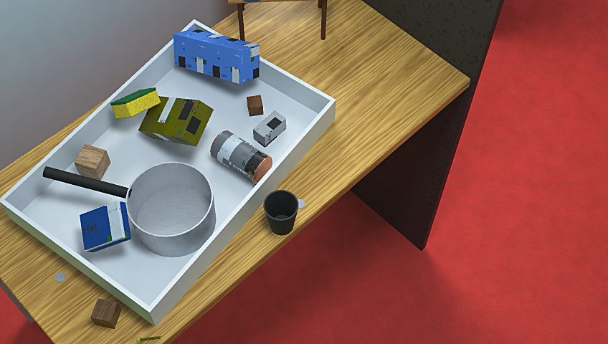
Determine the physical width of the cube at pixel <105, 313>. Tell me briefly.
The cube at pixel <105, 313>: about 0.05 m.
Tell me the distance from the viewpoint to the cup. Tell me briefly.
Around 1.55 m.
